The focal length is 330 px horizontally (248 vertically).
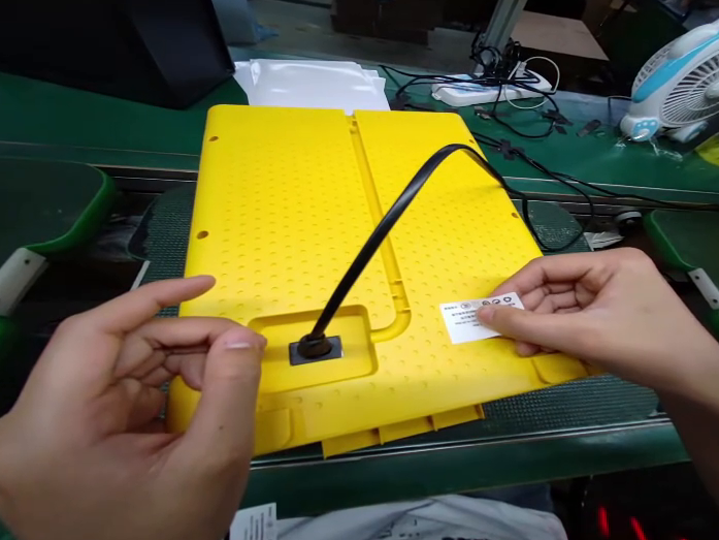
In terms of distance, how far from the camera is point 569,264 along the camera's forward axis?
16.0 cm

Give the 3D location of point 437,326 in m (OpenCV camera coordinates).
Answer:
(0.046, 0.042, 0.191)

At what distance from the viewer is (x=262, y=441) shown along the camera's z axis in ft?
0.522

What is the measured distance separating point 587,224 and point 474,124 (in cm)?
39.1

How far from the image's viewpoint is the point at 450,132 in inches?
11.36

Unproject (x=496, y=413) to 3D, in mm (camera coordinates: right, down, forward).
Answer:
(139, 189, 334)

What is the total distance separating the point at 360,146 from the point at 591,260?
210 millimetres

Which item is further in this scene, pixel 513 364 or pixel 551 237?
pixel 551 237

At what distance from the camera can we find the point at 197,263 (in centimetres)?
21.3

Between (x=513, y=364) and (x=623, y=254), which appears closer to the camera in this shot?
(x=623, y=254)

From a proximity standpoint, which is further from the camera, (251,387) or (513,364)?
(513,364)

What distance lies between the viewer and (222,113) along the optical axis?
284 millimetres

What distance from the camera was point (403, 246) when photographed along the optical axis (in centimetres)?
21.7

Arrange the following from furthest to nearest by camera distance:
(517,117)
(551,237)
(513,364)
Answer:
(517,117) → (551,237) → (513,364)

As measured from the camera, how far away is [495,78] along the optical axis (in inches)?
21.77

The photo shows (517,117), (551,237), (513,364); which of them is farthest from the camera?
(517,117)

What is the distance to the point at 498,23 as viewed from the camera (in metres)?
0.518

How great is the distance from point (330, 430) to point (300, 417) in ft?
0.051

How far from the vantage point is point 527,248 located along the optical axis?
222 mm

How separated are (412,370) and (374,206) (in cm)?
14.2

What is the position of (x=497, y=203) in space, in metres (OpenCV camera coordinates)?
(0.110, -0.069, 0.242)

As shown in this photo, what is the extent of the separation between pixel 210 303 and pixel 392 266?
0.102 metres

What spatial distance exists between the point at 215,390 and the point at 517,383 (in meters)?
0.142
